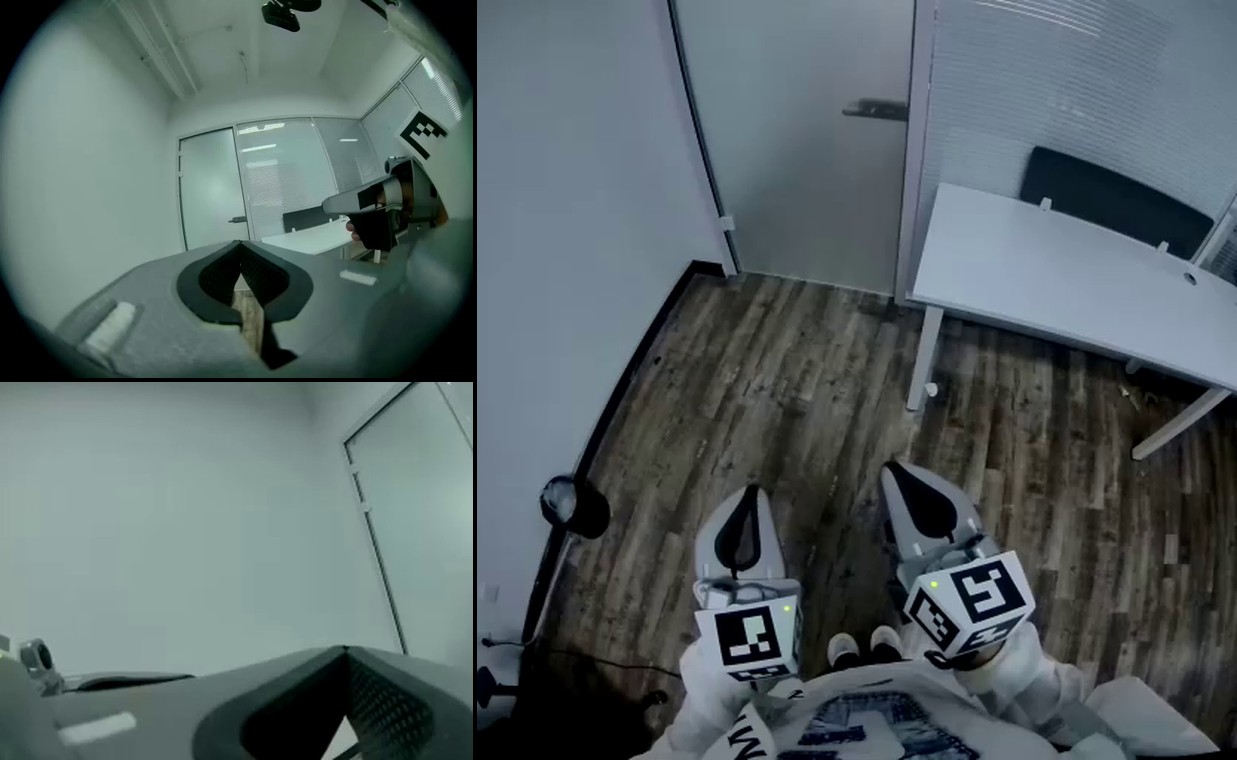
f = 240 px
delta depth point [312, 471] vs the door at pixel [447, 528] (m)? 0.91 metres.
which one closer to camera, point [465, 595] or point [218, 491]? Point [465, 595].
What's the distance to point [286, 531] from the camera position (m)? 1.63 metres.
